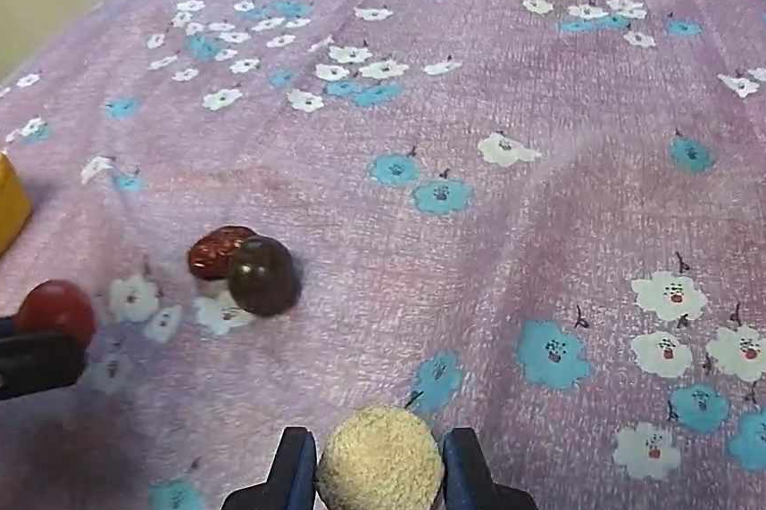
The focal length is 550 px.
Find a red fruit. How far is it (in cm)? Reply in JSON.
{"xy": [56, 304], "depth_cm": 16.4}
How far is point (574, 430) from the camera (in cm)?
14.9
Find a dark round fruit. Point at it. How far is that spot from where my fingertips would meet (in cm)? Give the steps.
Where the fingertips would meet: at (377, 453), depth ~ 12.9 cm
Dark round fruit: at (265, 283), depth ~ 18.4 cm
Ahead = object depth - fingertip depth = 18.4 - 12.9 = 5.5 cm
Right of the fingertips ~ -3.7 cm
Down from the fingertips ~ -4.3 cm
Total distance = sqrt(ahead**2 + right**2 + down**2) = sqrt(5.5**2 + (-3.7)**2 + (-4.3)**2) = 7.9 cm
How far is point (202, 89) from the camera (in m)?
0.32
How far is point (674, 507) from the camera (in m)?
0.13
